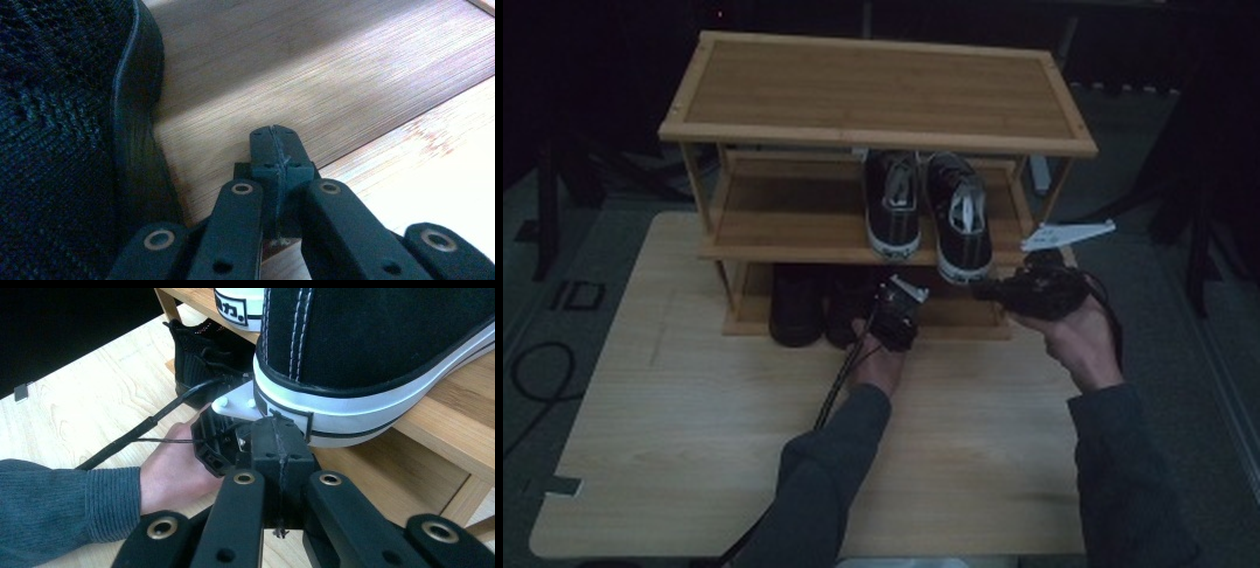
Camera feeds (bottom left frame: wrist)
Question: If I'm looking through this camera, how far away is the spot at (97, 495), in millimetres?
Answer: About 230 millimetres from the camera.

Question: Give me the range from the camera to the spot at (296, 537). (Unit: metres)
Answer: Roughly 0.271 metres from the viewpoint.

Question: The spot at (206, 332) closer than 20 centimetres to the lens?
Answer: no

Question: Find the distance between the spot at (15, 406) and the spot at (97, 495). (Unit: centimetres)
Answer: Somewhere around 38.5 centimetres.

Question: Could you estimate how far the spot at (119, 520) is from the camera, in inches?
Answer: About 9.3 inches from the camera.

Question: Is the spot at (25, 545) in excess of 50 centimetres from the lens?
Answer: no

